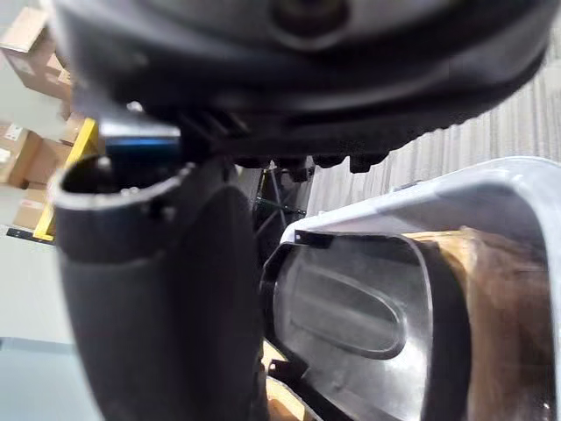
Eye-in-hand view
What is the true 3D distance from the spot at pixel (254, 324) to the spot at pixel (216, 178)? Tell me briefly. Looks like 4.1cm.
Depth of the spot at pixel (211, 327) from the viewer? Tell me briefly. Depth: 5.8cm.
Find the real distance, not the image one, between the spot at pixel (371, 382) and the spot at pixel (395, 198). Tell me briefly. 15.5cm or so.
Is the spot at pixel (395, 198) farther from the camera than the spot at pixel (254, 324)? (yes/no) yes
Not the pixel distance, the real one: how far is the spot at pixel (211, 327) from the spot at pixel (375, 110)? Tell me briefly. Looks like 6.0cm.
